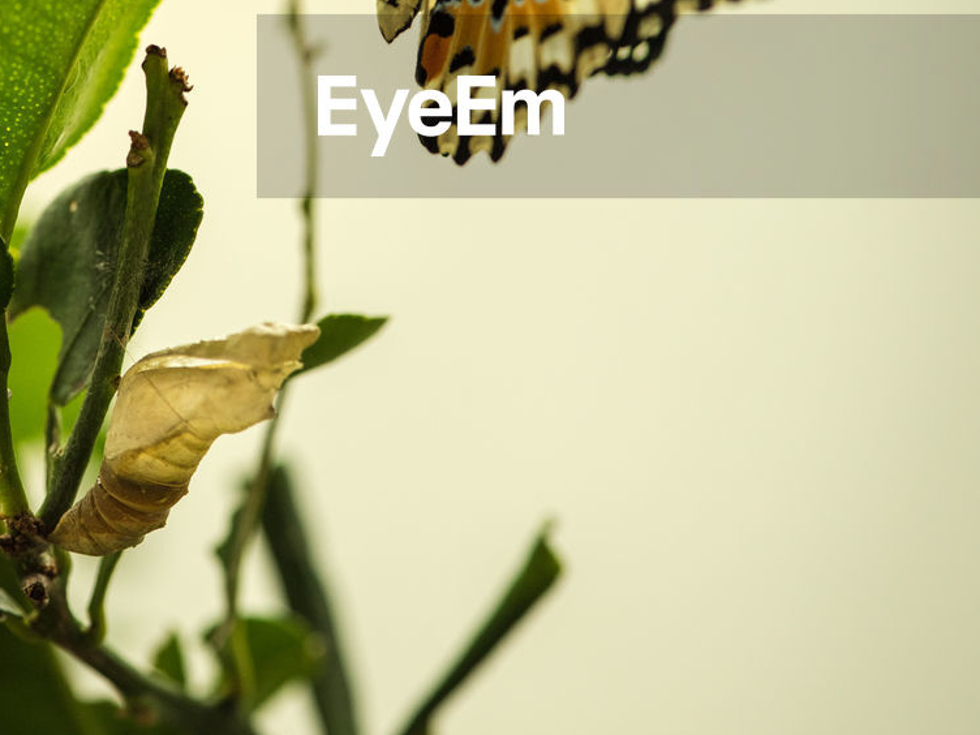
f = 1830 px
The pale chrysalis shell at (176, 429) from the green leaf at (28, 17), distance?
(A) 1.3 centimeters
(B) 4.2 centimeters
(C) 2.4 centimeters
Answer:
(B) 4.2 centimeters
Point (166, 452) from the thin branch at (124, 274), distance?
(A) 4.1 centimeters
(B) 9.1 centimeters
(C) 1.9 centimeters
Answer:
(C) 1.9 centimeters
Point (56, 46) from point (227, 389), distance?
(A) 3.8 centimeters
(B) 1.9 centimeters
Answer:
(A) 3.8 centimeters
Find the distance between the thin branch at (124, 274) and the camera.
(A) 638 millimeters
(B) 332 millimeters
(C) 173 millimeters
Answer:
(C) 173 millimeters
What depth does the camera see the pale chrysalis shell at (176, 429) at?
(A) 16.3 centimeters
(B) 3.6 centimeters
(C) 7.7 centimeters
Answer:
(A) 16.3 centimeters
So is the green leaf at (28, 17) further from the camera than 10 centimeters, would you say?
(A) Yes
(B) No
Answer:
(A) Yes
